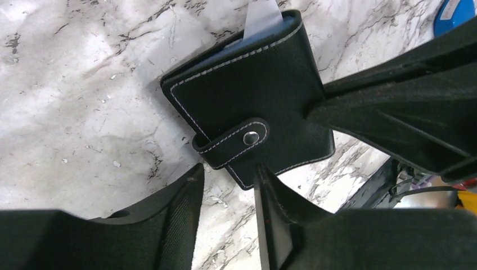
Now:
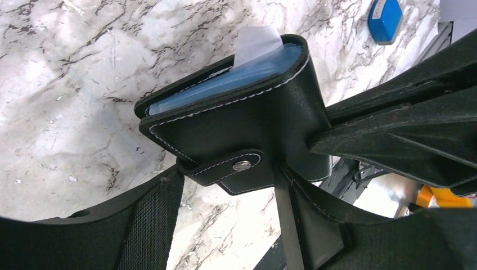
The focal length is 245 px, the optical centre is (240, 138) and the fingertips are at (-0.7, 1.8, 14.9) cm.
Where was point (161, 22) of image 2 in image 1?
[224, 3]
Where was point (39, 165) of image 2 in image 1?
[86, 146]
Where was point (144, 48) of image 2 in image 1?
[204, 30]
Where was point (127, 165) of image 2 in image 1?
[171, 154]
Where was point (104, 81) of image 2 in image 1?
[159, 62]
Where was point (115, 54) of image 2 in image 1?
[174, 33]
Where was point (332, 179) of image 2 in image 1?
[366, 189]
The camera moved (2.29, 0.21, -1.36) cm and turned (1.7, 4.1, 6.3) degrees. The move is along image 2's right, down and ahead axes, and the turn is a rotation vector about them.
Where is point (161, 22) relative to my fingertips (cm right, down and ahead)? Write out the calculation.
In image 1: (224, 3)
Lens distortion: small
Corrected for the turn = (224, 3) rotated by (-1.7, -4.1, -6.3) degrees = (192, 15)
Parallax in x = 192 - 161 = 31 px
Pixels from centre = 192 - 240 = -48 px
Depth = (focal length × move right - pixels from centre × move ahead) / parallax = (245 × 2.29 - (-48) × (-1.36)) / 31 = (561.05 - 65.28) / 31 = 495.77 / 31 = 16.0 cm
Right of the camera = (x - centre x) × depth / focal length = (161 - 240) × 16.0 / 245 = -5.2 cm
Down from the camera = (y - centre y) × depth / focal length = (22 - 138) × 16.0 / 245 = -7.6 cm
Offset = (right, down, depth) - fingertips = (-5.2, -7.6, 16.0) - (-0.7, 1.8, 14.9) = (-4.5, -9.4, 1.1) cm
If I closed now, would that point be between the fingertips? no
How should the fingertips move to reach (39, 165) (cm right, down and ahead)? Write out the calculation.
In image 1: (86, 146)
Lens distortion: small
Corrected for the turn = (86, 146) rotated by (-1.7, -4.1, -6.3) degrees = (62, 173)
Parallax in x = 62 - 39 = 23 px
Pixels from centre = 62 - 240 = -178 px
Depth = (focal length × move right - pixels from centre × move ahead) / parallax = (245 × 2.29 - (-178) × (-1.36)) / 23 = (561.05 - 242.08) / 23 = 318.97 / 23 = 13.9 cm
Right of the camera ≈ -11.6 cm
Down from the camera ≈ 1.6 cm
Offset = (right, down, depth) - fingertips = (-11.6, 1.6, 13.9) - (-0.7, 1.8, 14.9) = (-10.9, -0.2, -1.0) cm
If I closed now, would that point be between the fingertips? no
